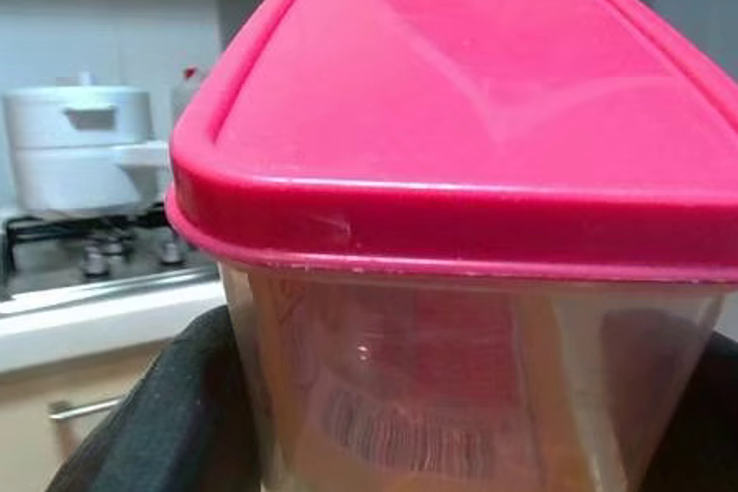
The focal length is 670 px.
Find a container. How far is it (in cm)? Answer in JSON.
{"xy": [491, 277], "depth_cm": 5.8}
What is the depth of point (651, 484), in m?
0.088
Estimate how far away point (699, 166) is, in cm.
6.2
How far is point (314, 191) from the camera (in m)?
0.057
